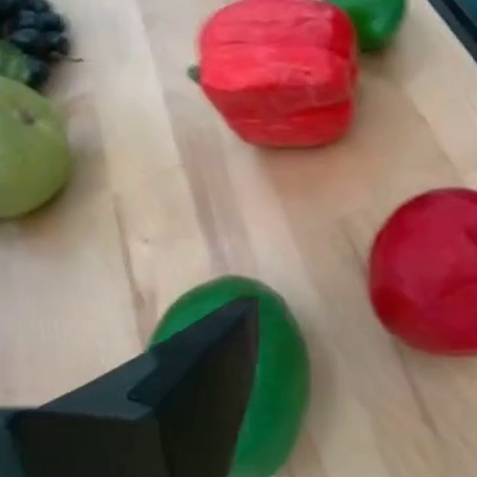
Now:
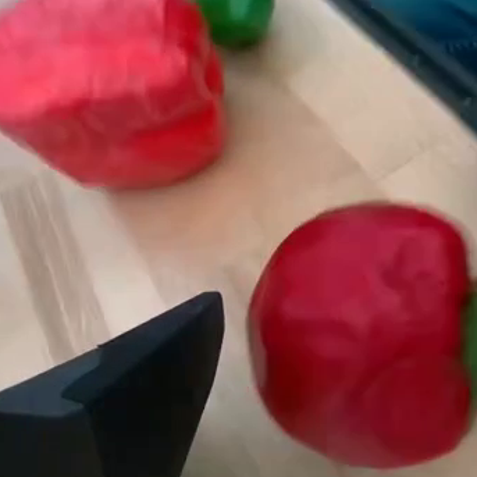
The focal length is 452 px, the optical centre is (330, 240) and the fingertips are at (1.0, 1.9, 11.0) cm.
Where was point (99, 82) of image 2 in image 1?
[285, 75]
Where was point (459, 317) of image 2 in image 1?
out of view
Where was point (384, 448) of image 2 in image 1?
[443, 343]
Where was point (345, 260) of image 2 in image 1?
[442, 224]
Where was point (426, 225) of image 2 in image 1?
out of view
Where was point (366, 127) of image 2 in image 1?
[459, 130]
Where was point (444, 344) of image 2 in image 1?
out of view
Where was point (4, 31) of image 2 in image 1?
[224, 28]
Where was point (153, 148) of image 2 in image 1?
[305, 123]
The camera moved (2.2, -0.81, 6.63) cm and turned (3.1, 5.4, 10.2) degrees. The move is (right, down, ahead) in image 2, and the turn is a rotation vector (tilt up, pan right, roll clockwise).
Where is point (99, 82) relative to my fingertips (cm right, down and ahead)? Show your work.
Same point in image 1: (285, 75)
Lens distortion: small
With the camera's turn undone = (285, 75) rotated by (-3.1, -5.4, -10.2) degrees = (216, 114)
Disparity in x = 216 - 99 = 117 px
Pixels from centre = 216 - 330 = -114 px
Depth = (focal length * move right - pixels from centre * move ahead) / disparity = (452 * 2.2 - (-114) * 6.63) / 117 = (994.4 - (-755.82)) / 117 = 1750.22 / 117 = 15.0 cm
Right of the camera = (x - centre x) * depth / focal length = (99 - 330) * 15.0 / 452 = -7.7 cm
Down from the camera = (y - centre y) * depth / focal length = (82 - 240) * 15.0 / 452 = -5.2 cm
Offset = (right, down, depth) - fingertips = (-7.7, -5.2, 15.0) - (1.0, 1.9, 11.0) = (-8.7, -7.1, 4.0) cm
Is that point where the fingertips would close? no
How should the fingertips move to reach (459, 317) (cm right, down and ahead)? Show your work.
Same point in image 1: out of view, so can't triangulate
Depth ~ 10.1 cm
Right of the camera = (x - centre x) * depth / focal length = (459 - 330) * 10.1 / 452 = 2.9 cm
Down from the camera = (y - centre y) * depth / focal length = (317 - 240) * 10.1 / 452 = 1.7 cm
Offset = (right, down, depth) - fingertips = (2.9, 1.7, 10.1) - (1.0, 1.9, 11.0) = (1.9, -0.2, -0.9) cm
Is that point where the fingertips would close? yes
